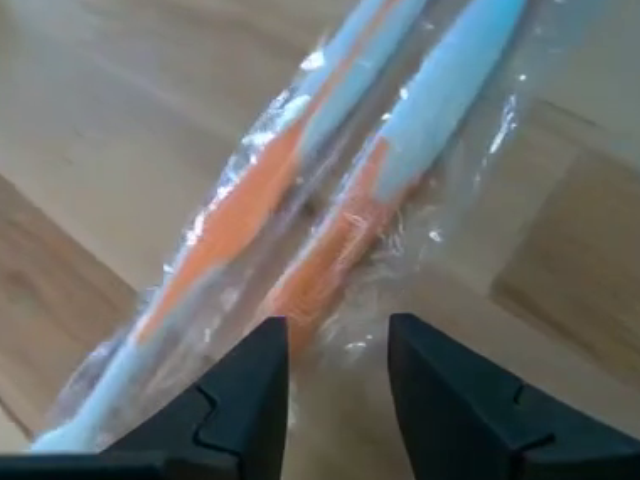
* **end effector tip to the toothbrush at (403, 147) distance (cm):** 4.1
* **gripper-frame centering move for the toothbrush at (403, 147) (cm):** right 1.3; up 3.3
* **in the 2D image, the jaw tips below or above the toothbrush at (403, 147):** below
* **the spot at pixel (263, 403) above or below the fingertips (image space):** below
